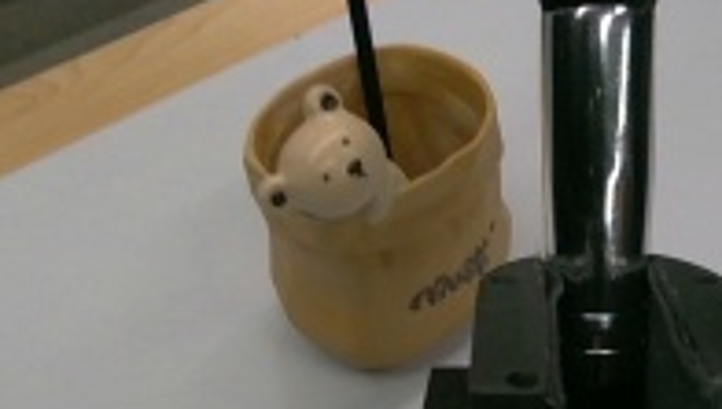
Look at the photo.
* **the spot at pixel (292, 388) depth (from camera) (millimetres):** 278
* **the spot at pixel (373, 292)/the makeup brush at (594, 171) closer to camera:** makeup brush at (594, 171)
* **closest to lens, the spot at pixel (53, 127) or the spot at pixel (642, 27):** spot at pixel (642, 27)
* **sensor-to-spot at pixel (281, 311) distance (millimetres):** 303
